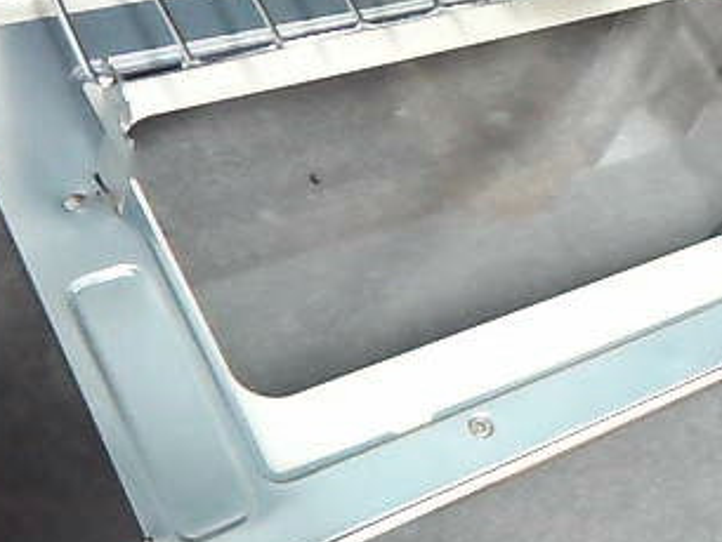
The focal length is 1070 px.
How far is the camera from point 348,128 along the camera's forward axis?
1.176 feet

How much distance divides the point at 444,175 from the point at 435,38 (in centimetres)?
4.9

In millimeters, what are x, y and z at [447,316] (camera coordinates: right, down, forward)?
(26, 14, 330)

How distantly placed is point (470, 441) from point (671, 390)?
6.2 cm

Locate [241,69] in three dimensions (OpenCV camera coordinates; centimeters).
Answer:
(-3.3, -5.7, 32.1)

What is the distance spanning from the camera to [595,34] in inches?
15.94

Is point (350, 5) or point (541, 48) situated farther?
point (541, 48)

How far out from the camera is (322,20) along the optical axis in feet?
1.109

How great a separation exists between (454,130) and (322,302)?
8.4 cm

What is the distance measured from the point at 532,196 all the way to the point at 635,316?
0.076 meters

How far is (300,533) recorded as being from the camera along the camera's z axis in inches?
9.70

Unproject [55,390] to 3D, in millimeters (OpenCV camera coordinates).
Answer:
(-79, 32, 295)

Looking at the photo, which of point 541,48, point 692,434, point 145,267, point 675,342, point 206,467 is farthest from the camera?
point 541,48

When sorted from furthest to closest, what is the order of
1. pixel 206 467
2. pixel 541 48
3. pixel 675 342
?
1. pixel 541 48
2. pixel 675 342
3. pixel 206 467

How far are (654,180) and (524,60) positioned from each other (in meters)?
0.065

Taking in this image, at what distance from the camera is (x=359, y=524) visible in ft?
0.819

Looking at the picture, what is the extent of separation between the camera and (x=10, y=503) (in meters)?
0.278

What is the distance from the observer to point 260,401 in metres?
0.264

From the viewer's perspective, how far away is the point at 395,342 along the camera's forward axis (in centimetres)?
32.2

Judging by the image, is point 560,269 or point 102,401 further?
point 560,269

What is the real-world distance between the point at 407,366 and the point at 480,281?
2.74 inches

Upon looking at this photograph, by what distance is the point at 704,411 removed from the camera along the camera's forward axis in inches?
13.13

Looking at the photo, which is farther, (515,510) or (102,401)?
(515,510)
